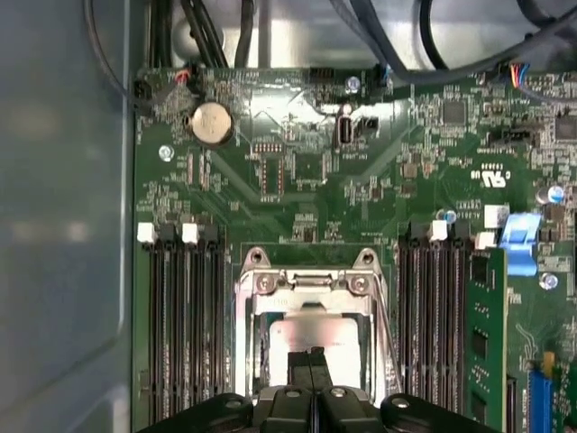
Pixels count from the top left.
i need the depth for the spot at pixel (499, 41)
(A) 7.7 in
(B) 15.2 in
A
Quick one: depth of the spot at pixel (265, 228)?
(A) 2.4 in
(B) 12.3 in
(C) 4.1 in
(D) 7.1 in
D
Checking: how far is the cpu seen at (312, 335) from my camera right now?
(A) 12.4 in
(B) 6.7 in
B
Give me the depth of the spot at pixel (361, 305).
(A) 6.8 in
(B) 4.1 in
A
